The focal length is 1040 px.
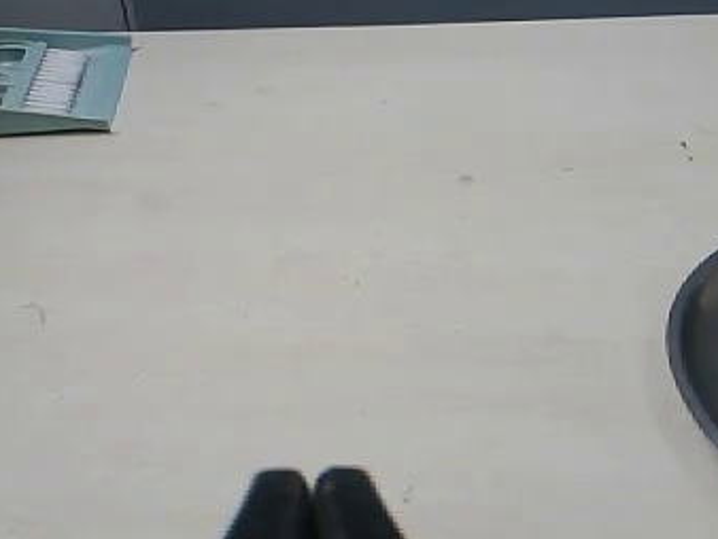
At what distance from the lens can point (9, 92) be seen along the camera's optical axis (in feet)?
1.960

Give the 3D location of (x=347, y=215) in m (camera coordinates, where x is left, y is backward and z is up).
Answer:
(0.006, -0.493, 0.026)

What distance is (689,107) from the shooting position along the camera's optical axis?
558 millimetres

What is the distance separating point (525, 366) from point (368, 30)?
336mm

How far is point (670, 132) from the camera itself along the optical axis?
1.765ft

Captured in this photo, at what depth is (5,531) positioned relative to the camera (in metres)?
0.345

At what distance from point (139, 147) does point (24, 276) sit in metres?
0.122

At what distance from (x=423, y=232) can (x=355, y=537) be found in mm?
383

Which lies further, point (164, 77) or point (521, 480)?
point (164, 77)

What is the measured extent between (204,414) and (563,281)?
6.32 inches

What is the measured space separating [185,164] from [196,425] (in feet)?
0.654

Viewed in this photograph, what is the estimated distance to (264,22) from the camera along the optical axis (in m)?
1.006

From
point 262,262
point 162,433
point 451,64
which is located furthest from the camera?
point 451,64

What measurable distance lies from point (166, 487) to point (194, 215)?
0.579 ft

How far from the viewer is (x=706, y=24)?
64.1 cm

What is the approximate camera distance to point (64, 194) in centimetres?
52.4

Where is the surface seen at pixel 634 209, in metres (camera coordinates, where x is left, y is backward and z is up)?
(-0.124, -0.483, 0.027)

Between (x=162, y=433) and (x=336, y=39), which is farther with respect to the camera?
(x=336, y=39)

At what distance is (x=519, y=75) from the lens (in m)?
0.604

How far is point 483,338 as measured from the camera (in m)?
0.415

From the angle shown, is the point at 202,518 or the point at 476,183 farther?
the point at 476,183

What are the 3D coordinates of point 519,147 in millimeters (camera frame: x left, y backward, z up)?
(-81, -536, 62)

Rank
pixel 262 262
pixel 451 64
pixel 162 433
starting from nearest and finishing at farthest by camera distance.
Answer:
pixel 162 433
pixel 262 262
pixel 451 64
